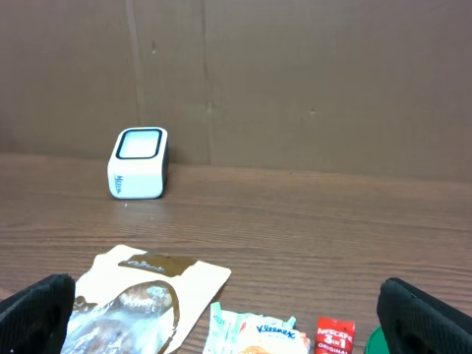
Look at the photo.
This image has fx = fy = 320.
How far away is the snack bag at pixel (146,291) from the hand's fingertips? Reply in plain English.
Answer: Roughly 10.9in.
How far away is the brown label at pixel (156,264) from the hand's fingertips? Reply in plain English.
Answer: Roughly 12.0in.
